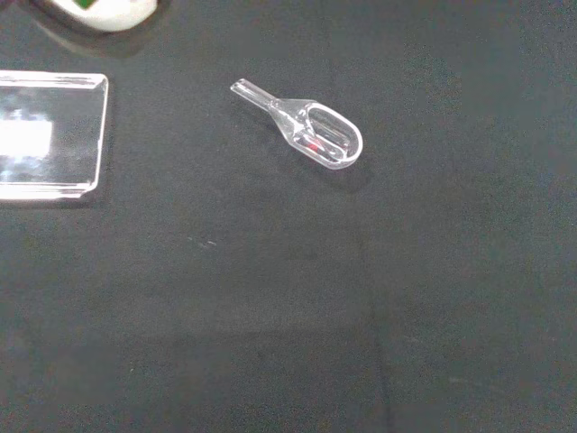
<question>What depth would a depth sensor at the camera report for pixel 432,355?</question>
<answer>13.1 inches</answer>
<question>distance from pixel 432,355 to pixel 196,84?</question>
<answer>10.0 inches</answer>
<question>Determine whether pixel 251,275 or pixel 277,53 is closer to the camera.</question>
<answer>Pixel 251,275</answer>
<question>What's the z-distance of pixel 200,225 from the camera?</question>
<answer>14.0 inches</answer>
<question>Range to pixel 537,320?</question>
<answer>13.9 inches</answer>
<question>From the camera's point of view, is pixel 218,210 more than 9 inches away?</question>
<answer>Yes</answer>
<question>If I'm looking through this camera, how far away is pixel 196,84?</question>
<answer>16.3 inches</answer>
